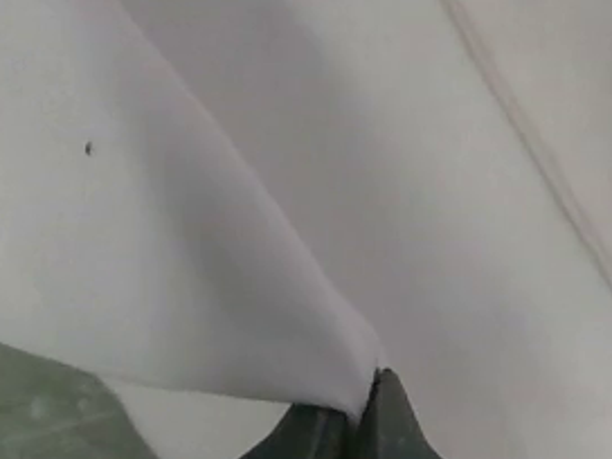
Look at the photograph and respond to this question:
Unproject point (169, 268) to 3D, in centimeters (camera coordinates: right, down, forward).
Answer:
(-2.3, 0.7, 15.4)

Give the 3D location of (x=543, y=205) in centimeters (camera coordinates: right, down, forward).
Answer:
(5.1, -0.5, 18.4)

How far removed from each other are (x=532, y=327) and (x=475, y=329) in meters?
0.014

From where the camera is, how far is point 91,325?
162 millimetres

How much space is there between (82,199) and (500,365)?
103mm

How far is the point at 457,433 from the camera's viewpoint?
0.692 ft

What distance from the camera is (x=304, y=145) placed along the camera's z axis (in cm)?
17.4

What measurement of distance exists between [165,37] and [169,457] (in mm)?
98

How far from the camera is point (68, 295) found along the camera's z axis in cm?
16.0

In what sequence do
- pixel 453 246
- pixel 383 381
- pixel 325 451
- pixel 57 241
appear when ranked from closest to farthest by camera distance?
pixel 325 451
pixel 383 381
pixel 57 241
pixel 453 246

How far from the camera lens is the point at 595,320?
0.199m

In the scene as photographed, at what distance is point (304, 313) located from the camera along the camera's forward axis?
14.6 cm

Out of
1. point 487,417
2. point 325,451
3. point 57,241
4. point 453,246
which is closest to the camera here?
point 325,451

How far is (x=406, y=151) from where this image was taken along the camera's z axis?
0.578 feet

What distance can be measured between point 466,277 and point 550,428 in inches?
2.03

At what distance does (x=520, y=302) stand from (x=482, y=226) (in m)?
0.023

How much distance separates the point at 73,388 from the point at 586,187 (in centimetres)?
11.8

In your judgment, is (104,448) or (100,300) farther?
(104,448)

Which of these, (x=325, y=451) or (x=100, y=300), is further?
(x=100, y=300)

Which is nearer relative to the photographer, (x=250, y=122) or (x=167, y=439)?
(x=250, y=122)

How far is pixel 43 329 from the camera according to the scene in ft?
0.538

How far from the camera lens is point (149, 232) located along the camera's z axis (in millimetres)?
153

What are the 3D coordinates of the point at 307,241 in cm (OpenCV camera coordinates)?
(0.1, 0.3, 18.4)
